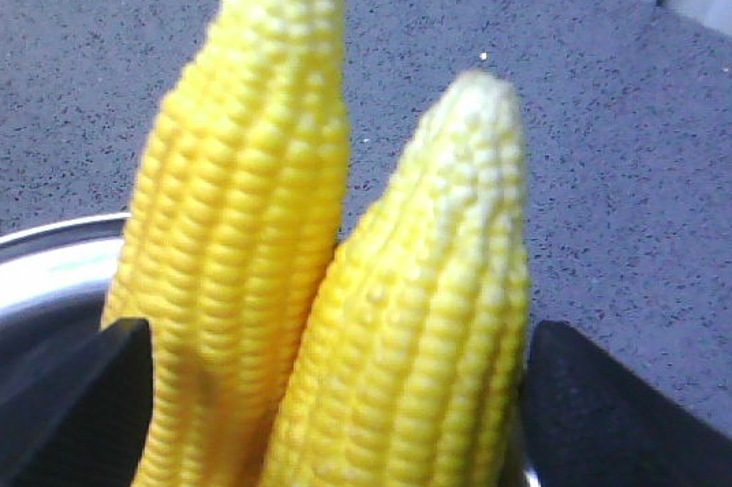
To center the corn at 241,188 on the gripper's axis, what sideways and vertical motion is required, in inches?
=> left: 0.7, then up: 1.3
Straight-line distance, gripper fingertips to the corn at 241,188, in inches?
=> 1.5
